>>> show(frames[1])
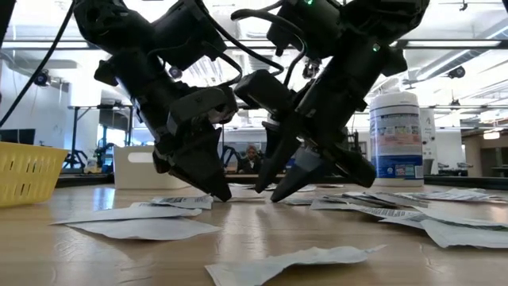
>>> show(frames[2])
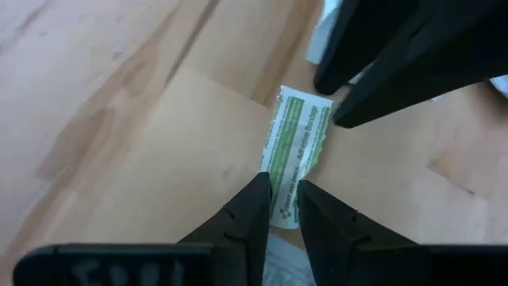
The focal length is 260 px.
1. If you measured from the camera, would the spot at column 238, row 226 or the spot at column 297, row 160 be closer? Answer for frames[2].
The spot at column 238, row 226
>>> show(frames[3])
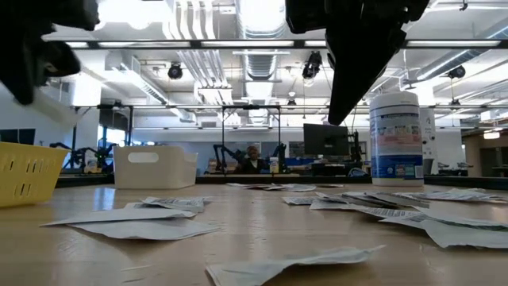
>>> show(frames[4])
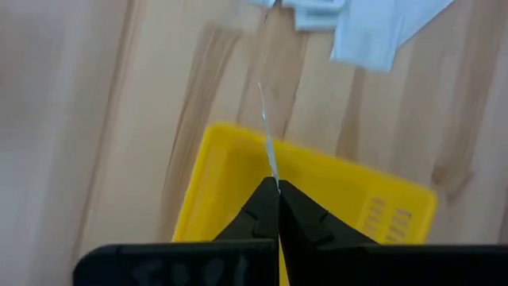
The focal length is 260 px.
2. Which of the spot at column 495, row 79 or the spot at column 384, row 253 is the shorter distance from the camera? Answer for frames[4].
The spot at column 384, row 253
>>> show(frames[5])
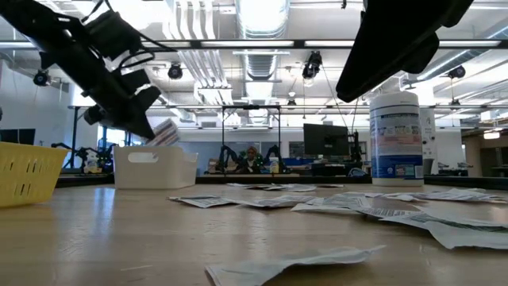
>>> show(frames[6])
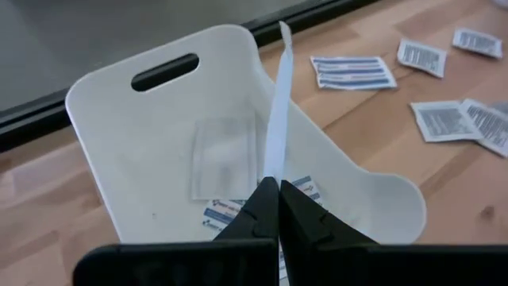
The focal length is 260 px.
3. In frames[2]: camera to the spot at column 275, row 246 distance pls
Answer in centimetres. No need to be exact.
10 cm
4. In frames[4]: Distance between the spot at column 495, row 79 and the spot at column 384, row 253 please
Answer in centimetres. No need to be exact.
28 cm
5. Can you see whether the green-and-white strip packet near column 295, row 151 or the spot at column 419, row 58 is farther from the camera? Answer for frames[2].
The green-and-white strip packet near column 295, row 151
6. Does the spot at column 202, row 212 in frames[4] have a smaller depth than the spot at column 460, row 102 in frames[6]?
Yes
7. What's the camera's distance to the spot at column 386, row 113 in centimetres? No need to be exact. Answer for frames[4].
22 cm
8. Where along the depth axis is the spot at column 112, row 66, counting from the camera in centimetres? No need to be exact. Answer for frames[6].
18 cm
